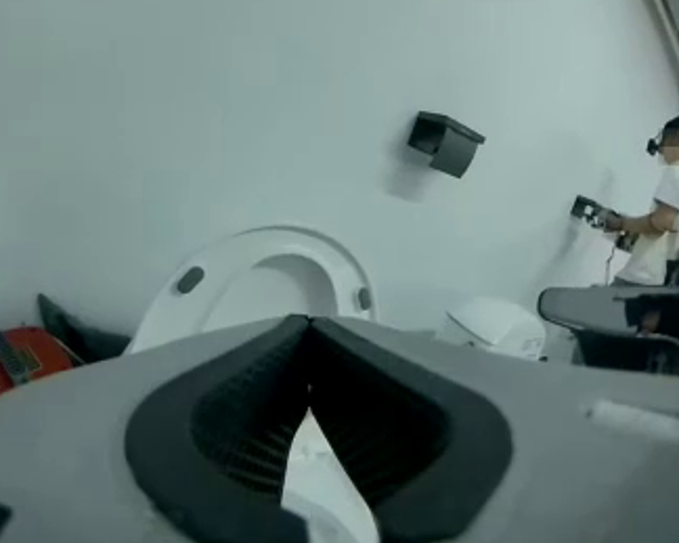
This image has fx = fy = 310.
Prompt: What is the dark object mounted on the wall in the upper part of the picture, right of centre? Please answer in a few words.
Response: A toilet paper holder

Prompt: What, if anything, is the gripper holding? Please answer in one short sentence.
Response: The gripper does not appear to be holding anything.

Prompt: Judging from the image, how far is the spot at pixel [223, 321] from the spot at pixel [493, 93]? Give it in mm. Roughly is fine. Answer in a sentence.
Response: distance from the spot at pixel [223, 321] to the spot at pixel [493, 93] is roughly 988mm

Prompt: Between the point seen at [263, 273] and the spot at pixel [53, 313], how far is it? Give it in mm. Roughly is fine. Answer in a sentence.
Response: From the spot at pixel [53, 313] to the point seen at [263, 273] it is 568mm.

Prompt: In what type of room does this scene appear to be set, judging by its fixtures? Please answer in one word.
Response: Bathroom

